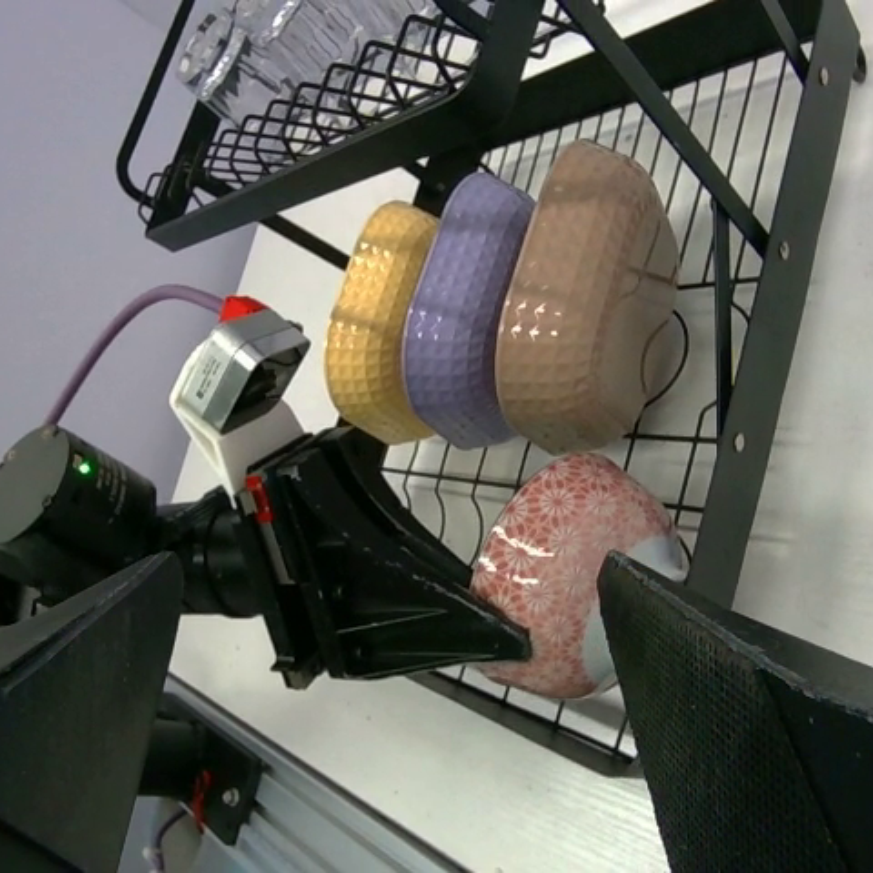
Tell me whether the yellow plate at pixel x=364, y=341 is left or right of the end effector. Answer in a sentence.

The side of the gripper that the yellow plate at pixel x=364, y=341 is on is the left.

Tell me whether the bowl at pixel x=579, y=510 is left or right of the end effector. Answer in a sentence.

The side of the gripper that the bowl at pixel x=579, y=510 is on is the right.

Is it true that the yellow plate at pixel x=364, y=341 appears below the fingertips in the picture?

No.

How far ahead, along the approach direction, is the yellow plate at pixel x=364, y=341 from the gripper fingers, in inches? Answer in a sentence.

Along the gripper's pointing direction, the yellow plate at pixel x=364, y=341 lies ahead of the fingertips by 9.0 inches.

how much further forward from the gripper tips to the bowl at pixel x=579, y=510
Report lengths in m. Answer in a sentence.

The fingertips would come level with the bowl at pixel x=579, y=510 after a forward move of 0.089 metres.

